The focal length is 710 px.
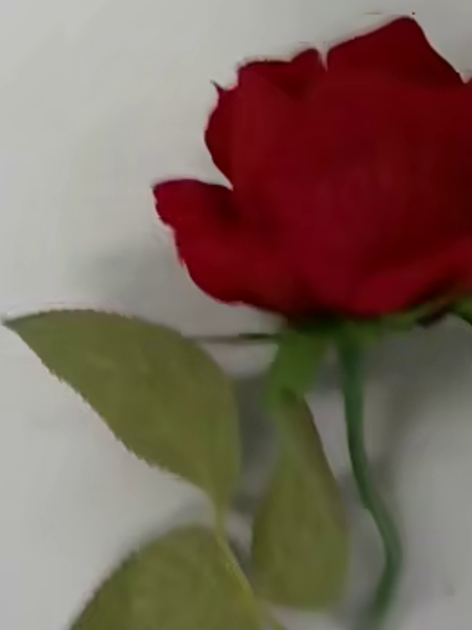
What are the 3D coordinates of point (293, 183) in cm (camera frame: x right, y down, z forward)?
(1.2, -2.8, 14.7)

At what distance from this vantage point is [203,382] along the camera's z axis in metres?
0.188

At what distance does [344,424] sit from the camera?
19.6 centimetres

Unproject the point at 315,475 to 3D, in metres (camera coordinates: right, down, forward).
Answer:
(0.020, 0.039, 0.180)

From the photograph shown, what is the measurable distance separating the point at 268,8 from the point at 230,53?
0.019 meters

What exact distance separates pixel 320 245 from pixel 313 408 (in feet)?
0.214

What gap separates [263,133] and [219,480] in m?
0.093

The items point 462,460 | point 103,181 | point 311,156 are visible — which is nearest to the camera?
point 311,156

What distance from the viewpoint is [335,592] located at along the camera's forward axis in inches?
7.26

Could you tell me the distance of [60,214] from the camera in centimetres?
22.6

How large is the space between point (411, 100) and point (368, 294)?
4.3 cm

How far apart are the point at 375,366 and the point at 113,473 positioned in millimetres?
81

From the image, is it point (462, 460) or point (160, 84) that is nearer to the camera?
point (462, 460)

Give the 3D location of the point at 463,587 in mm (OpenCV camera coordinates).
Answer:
(57, 68, 183)

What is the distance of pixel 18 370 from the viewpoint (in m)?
0.221

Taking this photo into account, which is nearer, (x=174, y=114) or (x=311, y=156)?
(x=311, y=156)

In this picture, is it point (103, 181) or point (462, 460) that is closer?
point (462, 460)

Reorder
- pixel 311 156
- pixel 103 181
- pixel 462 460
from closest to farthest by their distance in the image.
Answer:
pixel 311 156 < pixel 462 460 < pixel 103 181

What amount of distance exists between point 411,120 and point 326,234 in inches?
1.20

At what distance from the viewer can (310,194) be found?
5.73 inches

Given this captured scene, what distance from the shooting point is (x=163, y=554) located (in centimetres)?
19.7

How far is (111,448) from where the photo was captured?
0.690 ft

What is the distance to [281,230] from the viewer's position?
5.92 inches
